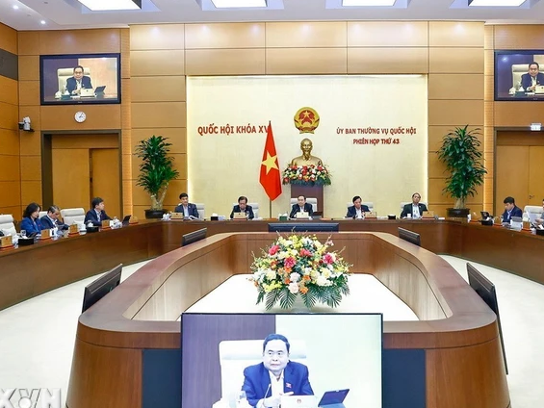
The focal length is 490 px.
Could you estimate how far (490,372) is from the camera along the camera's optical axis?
227cm

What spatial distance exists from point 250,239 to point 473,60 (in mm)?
6627

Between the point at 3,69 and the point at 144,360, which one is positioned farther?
the point at 3,69

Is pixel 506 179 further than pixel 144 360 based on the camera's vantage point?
Yes

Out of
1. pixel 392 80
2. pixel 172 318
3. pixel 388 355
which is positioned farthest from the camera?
pixel 392 80

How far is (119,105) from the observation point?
10663 millimetres

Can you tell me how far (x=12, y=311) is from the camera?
5.16 m

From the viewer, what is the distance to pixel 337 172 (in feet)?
34.1

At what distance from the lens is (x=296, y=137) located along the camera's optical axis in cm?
1041

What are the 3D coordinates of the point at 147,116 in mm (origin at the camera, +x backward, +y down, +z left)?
(-10517, -1845, 2614)

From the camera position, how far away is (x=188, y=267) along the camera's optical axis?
4623 millimetres

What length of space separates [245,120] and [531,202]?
6.67 metres

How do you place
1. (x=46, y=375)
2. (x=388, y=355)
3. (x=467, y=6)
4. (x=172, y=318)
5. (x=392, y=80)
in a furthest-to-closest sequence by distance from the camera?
(x=392, y=80), (x=467, y=6), (x=172, y=318), (x=46, y=375), (x=388, y=355)

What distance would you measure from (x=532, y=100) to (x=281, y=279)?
28.2 feet

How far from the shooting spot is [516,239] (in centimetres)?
652

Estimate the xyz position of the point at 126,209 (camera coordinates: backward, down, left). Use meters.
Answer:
(-10.96, 0.11, 3.17)

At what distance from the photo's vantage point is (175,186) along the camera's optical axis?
34.7 feet

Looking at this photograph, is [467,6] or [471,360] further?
[467,6]

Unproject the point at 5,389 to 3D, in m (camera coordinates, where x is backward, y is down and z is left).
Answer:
(-3.23, 1.17, 1.68)

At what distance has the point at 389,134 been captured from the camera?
33.6 ft

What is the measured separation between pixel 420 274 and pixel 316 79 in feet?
22.9

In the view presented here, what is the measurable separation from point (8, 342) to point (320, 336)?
10.5 feet

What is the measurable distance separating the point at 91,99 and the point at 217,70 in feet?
9.23
